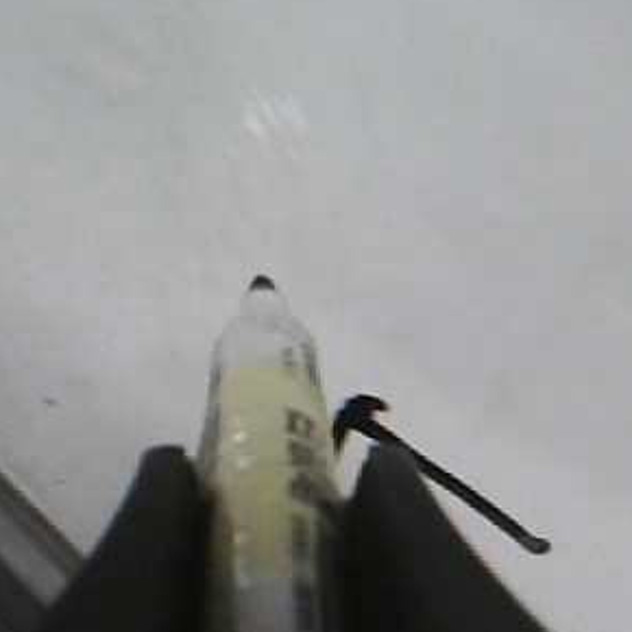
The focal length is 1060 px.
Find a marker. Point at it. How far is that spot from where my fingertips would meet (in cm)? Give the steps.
Where the fingertips would meet: at (290, 530), depth ≈ 11.7 cm
Marker: at (266, 443), depth ≈ 10.7 cm
Ahead = object depth − fingertip depth = 10.7 − 11.7 = -1.0 cm
Right of the fingertips ≈ -0.2 cm
Down from the fingertips ≈ -1.1 cm
Total distance = √(ahead² + right² + down²) = √((-1.0)² + (-0.2)² + (-1.1)²) = 1.5 cm
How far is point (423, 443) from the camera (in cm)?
26.5
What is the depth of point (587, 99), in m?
0.247
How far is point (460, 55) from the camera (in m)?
0.261
